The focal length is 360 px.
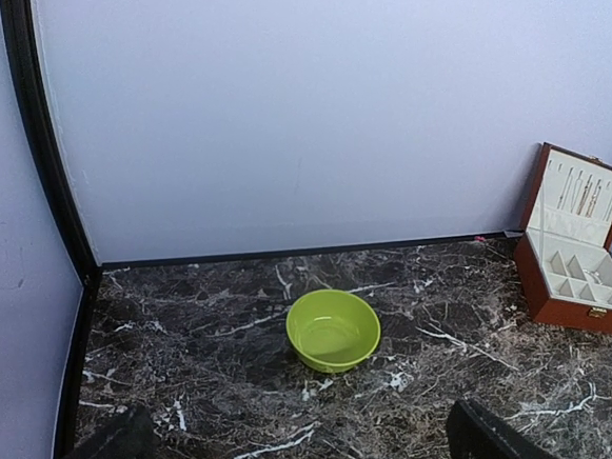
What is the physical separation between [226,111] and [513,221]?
625 millimetres

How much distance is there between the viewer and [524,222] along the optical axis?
0.610m

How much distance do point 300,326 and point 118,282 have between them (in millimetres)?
286

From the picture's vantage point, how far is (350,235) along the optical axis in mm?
623

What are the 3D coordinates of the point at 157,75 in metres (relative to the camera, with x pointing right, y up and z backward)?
(-0.181, 0.191, -0.392)

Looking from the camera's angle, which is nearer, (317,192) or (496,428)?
(496,428)

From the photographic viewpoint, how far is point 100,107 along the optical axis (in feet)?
1.303

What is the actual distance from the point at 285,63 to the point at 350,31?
0.303ft

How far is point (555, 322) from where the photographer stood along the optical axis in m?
0.495

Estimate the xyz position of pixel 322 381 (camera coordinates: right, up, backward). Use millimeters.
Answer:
(21, -184, -411)

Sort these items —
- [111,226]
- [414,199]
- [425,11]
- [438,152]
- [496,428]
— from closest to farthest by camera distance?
[496,428] → [425,11] → [111,226] → [438,152] → [414,199]

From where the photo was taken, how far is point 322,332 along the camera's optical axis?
0.454 metres

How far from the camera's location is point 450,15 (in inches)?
16.13

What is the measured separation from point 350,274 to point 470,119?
1.035 ft

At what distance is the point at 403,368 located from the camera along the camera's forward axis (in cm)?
43.3

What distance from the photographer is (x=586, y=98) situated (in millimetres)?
531

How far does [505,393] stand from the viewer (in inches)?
15.90

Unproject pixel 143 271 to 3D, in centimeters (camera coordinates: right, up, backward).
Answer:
(-25.2, -6.4, -52.1)

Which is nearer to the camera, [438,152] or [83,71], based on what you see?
[83,71]

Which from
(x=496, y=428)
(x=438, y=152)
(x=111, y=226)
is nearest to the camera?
(x=496, y=428)

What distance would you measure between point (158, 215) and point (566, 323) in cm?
69.2

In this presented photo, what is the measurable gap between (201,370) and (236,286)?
145mm

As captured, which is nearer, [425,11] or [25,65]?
[25,65]
